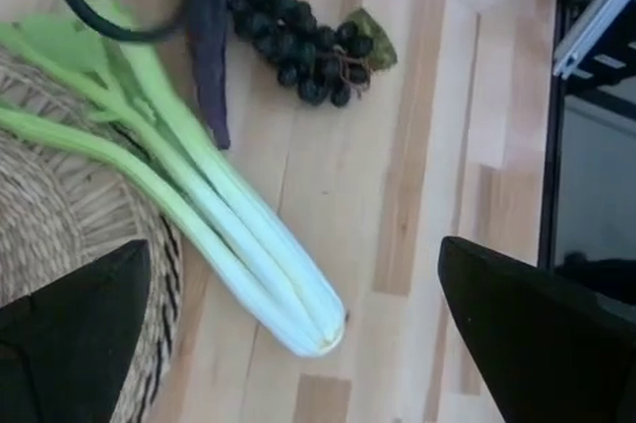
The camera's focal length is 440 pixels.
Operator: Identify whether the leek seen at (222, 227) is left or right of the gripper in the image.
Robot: left
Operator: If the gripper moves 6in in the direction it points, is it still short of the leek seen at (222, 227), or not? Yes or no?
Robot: yes
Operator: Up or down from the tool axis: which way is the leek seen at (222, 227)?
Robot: down
